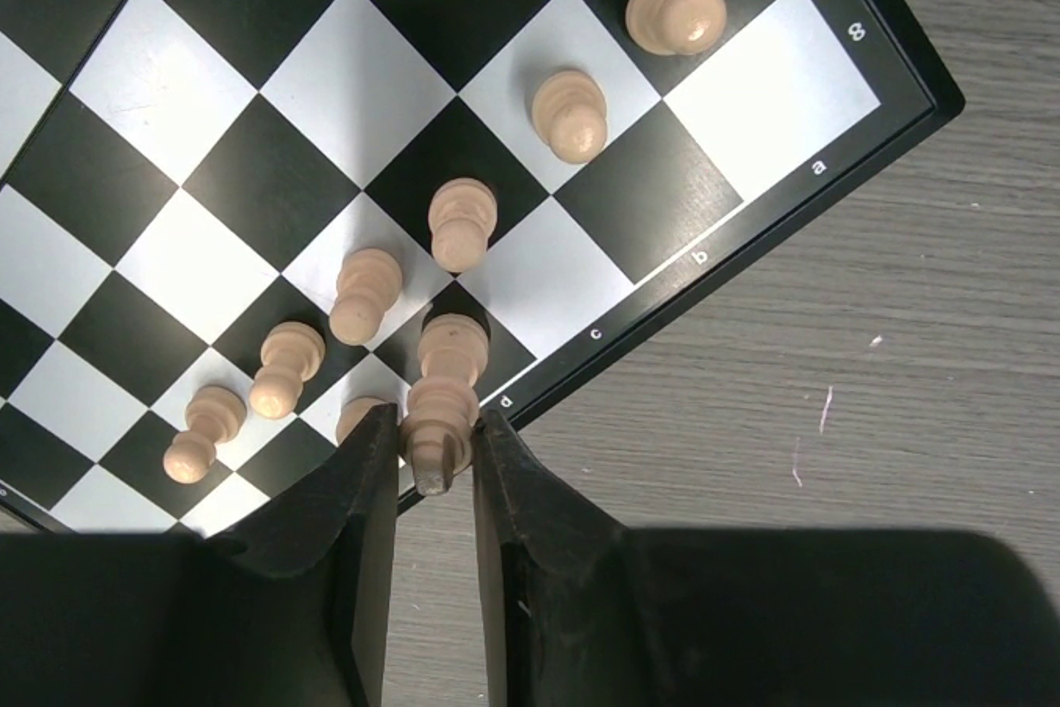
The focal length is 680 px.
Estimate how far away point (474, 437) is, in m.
0.141
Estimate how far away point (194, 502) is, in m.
0.214
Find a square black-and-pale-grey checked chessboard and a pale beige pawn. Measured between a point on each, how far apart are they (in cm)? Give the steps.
Square black-and-pale-grey checked chessboard: at (111, 136), depth ≈ 15.8 cm
Pale beige pawn: at (218, 413), depth ≈ 18.5 cm
Offset in the image plane ≈ 7.0 cm
Depth offset = 18.5 − 15.8 = 2.7 cm
Distance = √(offset in the image plane² + depth offset²) = √(7.0² + 2.7²) = 7.5 cm
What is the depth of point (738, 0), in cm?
13.6
